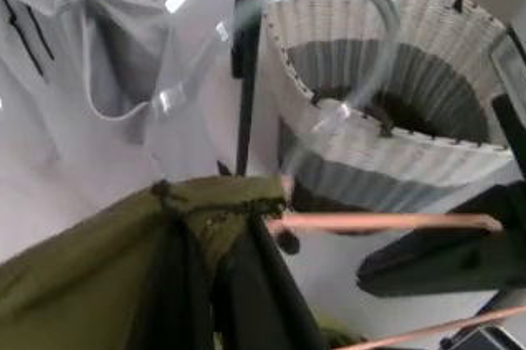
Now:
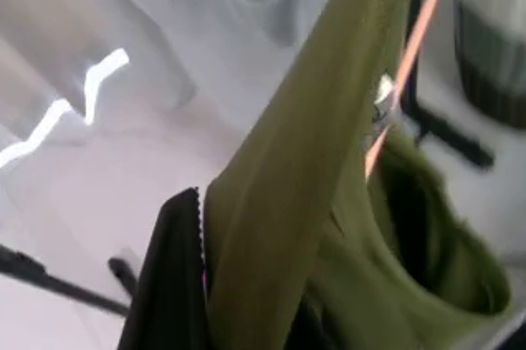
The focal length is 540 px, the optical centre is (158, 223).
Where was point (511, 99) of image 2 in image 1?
[314, 198]
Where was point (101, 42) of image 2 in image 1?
out of view
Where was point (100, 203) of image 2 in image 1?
out of view
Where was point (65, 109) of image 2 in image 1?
out of view
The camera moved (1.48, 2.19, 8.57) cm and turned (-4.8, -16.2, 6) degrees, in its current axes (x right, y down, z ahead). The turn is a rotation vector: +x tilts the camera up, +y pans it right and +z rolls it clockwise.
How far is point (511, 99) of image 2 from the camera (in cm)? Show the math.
In image 1: (314, 198)
Lens distortion: too large to triangulate
Depth ≈ 96.0 cm
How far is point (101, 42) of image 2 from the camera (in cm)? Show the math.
In image 1: out of view, so can't triangulate
Depth ≈ 144.2 cm
